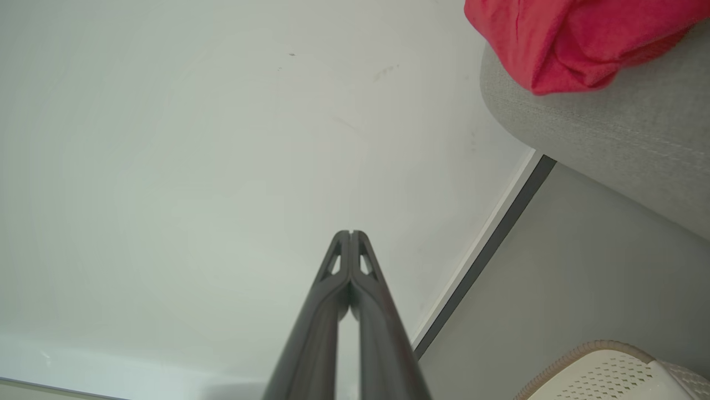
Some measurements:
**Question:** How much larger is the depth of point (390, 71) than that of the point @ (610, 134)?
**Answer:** 0.302 metres

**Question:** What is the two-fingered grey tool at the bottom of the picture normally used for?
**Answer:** It is used for gripping and picking up objects.

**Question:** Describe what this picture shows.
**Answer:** A grey two-fingered gripper points toward a plain pale surface, with a red cloth on a grey rounded fabric surface at the upper right and part of a cream perforated object at the lower right.

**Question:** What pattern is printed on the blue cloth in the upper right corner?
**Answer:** The cloth is red and plain.

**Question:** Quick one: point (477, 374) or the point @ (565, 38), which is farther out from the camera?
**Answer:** point (477, 374)

